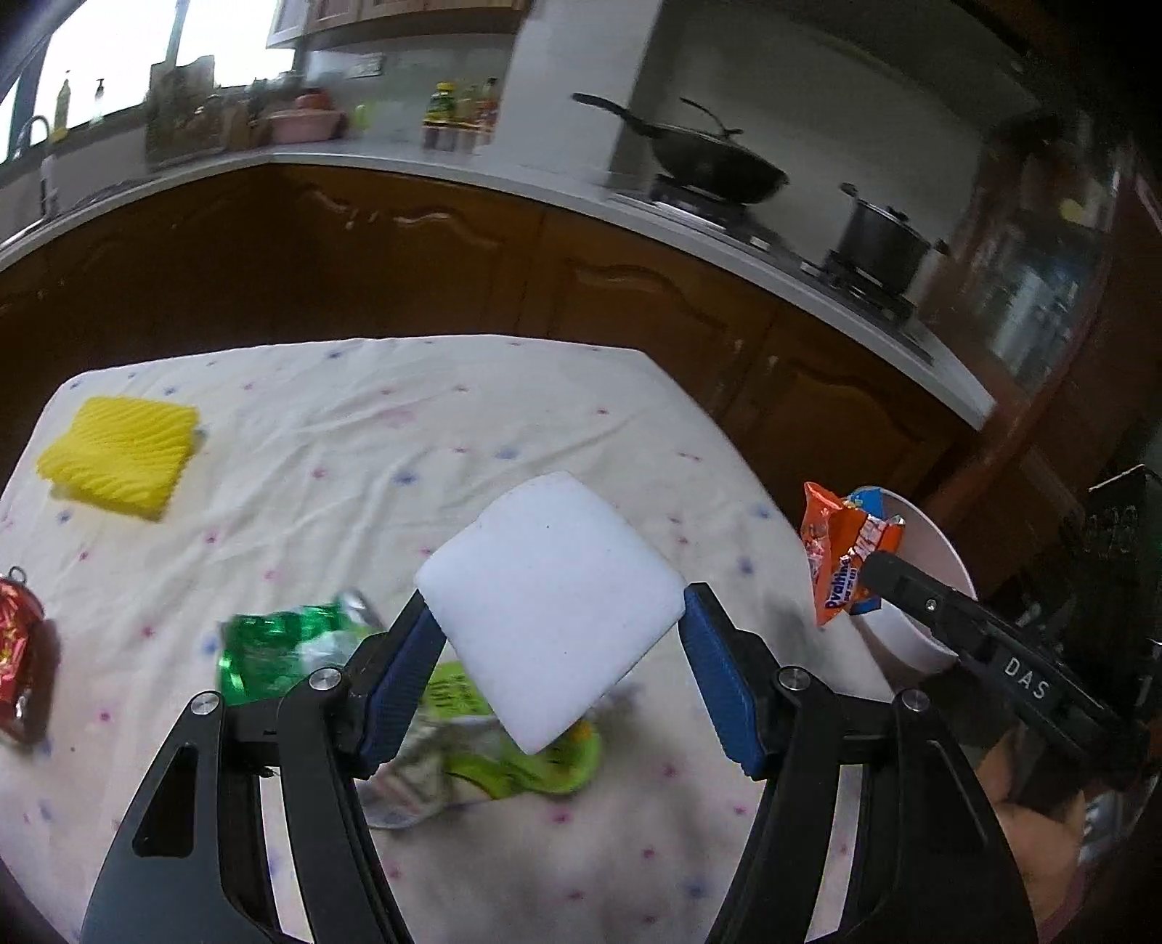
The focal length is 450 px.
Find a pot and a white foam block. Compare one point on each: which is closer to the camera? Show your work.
Pot: pixel (708, 162), depth ≈ 72.0 cm
White foam block: pixel (546, 595), depth ≈ 10.3 cm
Compare the depths: 10.3 < 72.0
Closer to the camera: white foam block
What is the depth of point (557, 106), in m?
0.814
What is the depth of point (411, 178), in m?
0.766
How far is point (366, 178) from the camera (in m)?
0.796
